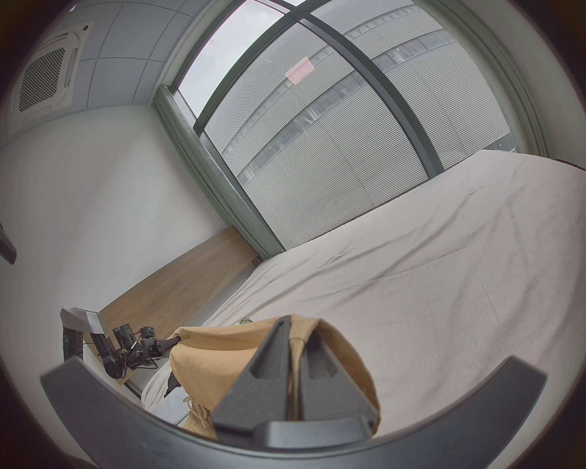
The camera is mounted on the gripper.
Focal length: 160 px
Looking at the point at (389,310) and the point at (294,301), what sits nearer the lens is the point at (389,310).
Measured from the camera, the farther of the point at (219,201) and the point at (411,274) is the point at (219,201).
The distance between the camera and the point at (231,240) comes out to 1.433m.
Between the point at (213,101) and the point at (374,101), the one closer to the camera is the point at (374,101).
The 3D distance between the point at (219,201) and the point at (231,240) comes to 0.391m.
